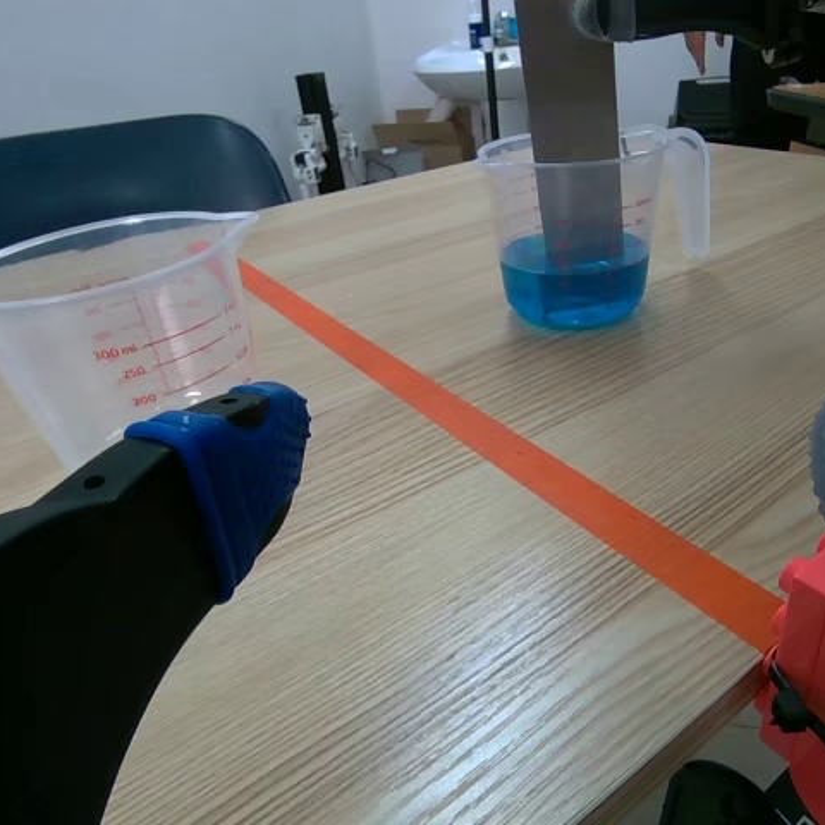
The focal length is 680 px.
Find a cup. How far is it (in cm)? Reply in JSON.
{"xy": [121, 318], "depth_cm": 20.5}
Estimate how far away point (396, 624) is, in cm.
19.3
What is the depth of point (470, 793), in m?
0.15
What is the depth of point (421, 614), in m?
0.20
